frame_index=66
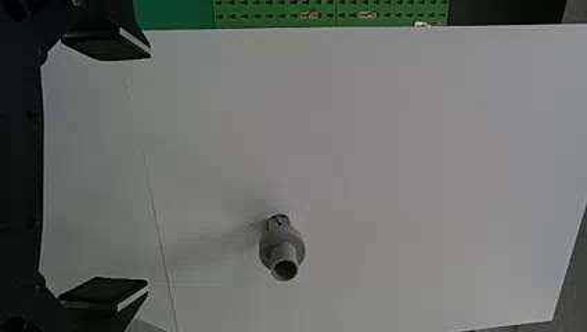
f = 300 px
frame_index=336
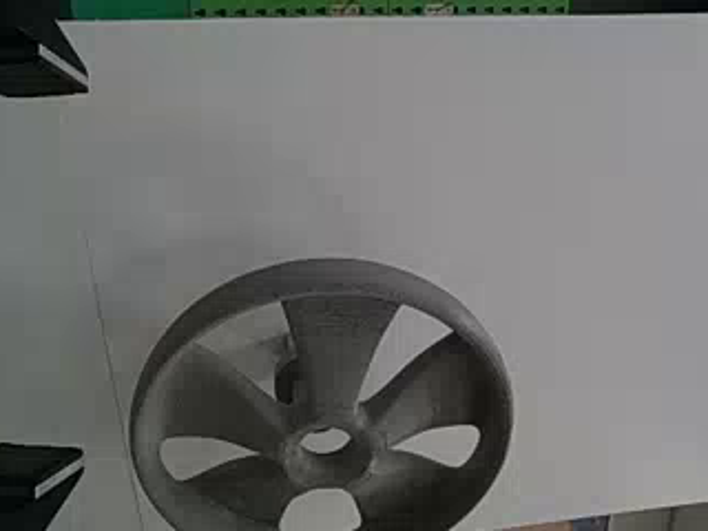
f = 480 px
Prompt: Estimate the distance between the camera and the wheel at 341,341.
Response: ~0.339 m

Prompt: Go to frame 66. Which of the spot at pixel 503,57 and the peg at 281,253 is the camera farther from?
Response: the spot at pixel 503,57

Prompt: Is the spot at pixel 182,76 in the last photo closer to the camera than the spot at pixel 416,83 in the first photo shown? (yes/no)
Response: yes

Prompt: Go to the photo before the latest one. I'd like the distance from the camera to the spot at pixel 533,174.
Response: ~0.532 m

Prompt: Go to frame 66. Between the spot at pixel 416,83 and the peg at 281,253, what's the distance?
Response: ~0.323 m

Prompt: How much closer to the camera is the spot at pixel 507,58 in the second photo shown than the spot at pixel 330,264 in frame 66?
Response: 0.094 m

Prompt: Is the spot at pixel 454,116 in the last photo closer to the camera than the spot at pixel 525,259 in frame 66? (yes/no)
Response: yes

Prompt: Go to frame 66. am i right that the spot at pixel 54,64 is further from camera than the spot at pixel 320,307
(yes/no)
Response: no

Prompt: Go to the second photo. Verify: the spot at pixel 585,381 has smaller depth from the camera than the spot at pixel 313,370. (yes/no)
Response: no

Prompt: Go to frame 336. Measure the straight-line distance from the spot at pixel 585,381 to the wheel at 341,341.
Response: ~0.373 m

